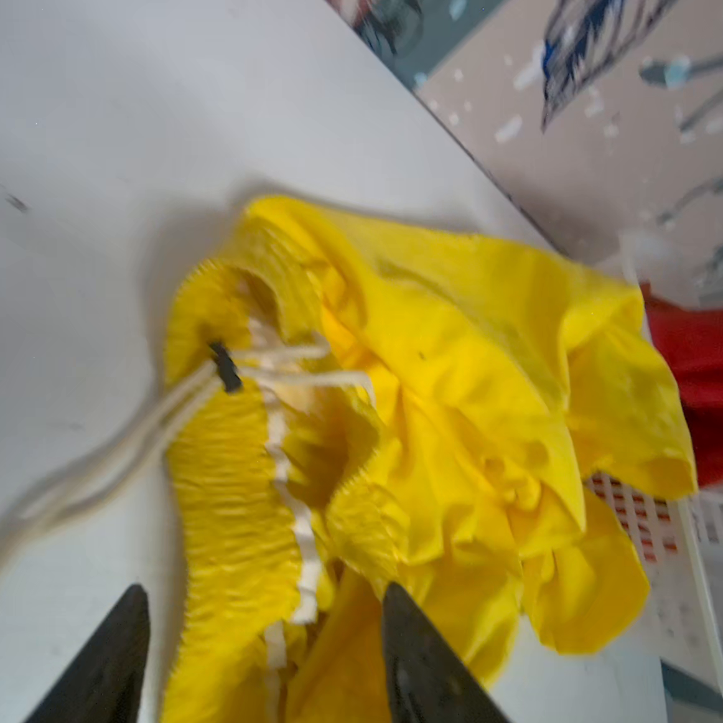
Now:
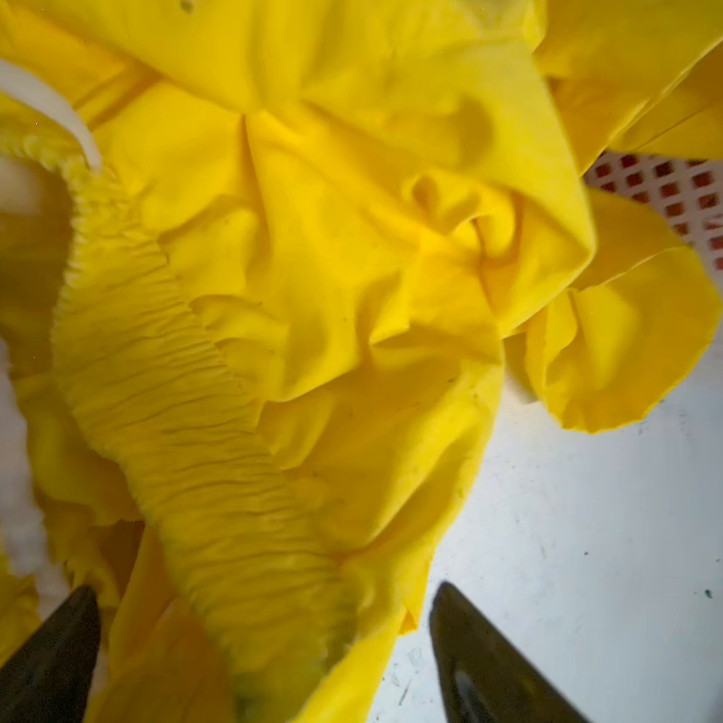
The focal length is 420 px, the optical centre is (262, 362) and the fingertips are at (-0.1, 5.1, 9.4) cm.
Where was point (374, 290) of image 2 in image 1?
[455, 509]
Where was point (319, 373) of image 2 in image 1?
[427, 552]
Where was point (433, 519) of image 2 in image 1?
[490, 668]
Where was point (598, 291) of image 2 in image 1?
[572, 550]
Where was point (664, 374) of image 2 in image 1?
[610, 623]
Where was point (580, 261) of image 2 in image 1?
[574, 532]
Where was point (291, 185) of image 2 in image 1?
[421, 431]
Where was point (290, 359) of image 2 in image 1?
[411, 538]
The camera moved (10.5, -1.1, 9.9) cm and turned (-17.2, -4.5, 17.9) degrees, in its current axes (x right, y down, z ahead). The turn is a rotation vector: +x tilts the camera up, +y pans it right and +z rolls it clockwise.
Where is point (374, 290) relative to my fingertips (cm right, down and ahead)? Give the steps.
Match in image 1: (455, 509)
Lens distortion: small
With the camera's turn undone = (455, 509) rotated by (17.2, 4.5, -17.9) degrees = (505, 312)
Shift in x = 505 − 374 = 131 px
Pixels from centre = 505 − 262 = 243 px
Depth = (focal length × move right − pixels from centre × move ahead) ÷ shift = (420 × 10.5 − 243 × 9.9) ÷ 131 = (4410 − 2405.7) ÷ 131 = 2004.3 ÷ 131 = 15.3 cm
Right of the camera = (x − centre x) × depth ÷ focal length = (374 − 262) × 15.3 ÷ 420 = 4.1 cm
Down from the camera = (y − centre y) × depth ÷ focal length = (290 − 362) × 15.3 ÷ 420 = -2.6 cm
From the fingertips = (right, down, depth) − fingertips = (4.1, -2.6, 15.3) − (-0.1, 5.1, 9.4) = (4.2, -7.7, 5.9) cm
Would closing now pinch that exact spot? no
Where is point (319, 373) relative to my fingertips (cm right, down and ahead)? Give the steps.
Match in image 1: (427, 552)
Lens distortion: small
With the camera's turn undone = (427, 552) rotated by (17.2, 4.5, -17.9) degrees = (484, 359)
Shift in x = 484 − 319 = 165 px
Pixels from centre = 484 − 262 = 222 px
Depth = (focal length × move right − pixels from centre × move ahead) ÷ shift = (420 × 10.5 − 222 × 9.9) ÷ 165 = (4410 − 2197.8) ÷ 165 = 2212.2 ÷ 165 = 13.4 cm
Right of the camera = (x − centre x) × depth ÷ focal length = (319 − 262) × 13.4 ÷ 420 = 1.8 cm
Down from the camera = (y − centre y) × depth ÷ focal length = (373 − 362) × 13.4 ÷ 420 = 0.4 cm
From the fingertips = (right, down, depth) − fingertips = (1.8, 0.4, 13.4) − (-0.1, 5.1, 9.4) = (1.9, -4.7, 4.0) cm
Would closing now pinch that exact spot? no
